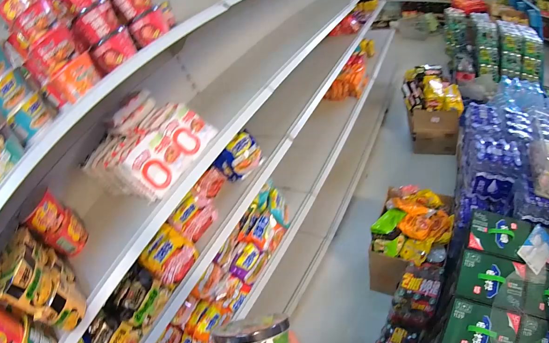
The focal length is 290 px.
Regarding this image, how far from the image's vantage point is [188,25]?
0.761 metres

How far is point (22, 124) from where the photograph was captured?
1.877ft

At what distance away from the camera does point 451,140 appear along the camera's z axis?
1939 mm

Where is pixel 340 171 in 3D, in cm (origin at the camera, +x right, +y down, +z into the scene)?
(48.1, -0.5, 207.4)

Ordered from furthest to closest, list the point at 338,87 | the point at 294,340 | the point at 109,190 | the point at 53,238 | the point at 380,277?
the point at 338,87 → the point at 380,277 → the point at 109,190 → the point at 53,238 → the point at 294,340

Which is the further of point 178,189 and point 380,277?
point 380,277

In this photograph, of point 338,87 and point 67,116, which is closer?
point 67,116

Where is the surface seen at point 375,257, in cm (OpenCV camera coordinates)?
(47.9, 38.9, 124.4)

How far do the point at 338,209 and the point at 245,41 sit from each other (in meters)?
1.193

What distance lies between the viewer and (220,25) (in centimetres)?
139.2

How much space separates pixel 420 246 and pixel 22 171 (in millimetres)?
1374

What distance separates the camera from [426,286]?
0.926 m

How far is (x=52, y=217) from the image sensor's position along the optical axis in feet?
2.158

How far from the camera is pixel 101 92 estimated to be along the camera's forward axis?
0.552m

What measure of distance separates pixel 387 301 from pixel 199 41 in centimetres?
167.4

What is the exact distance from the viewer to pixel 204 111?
1.271 meters

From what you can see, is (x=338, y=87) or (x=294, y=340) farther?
(x=338, y=87)

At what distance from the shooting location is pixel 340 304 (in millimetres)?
1477

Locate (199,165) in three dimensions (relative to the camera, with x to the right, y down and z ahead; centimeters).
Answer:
(-21.2, -1.9, 80.1)

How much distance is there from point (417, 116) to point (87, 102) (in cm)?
204.2

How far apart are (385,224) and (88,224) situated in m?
1.222

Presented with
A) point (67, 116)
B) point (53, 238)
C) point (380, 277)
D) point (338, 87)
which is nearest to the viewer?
point (67, 116)

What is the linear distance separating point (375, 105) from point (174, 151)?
217.5cm
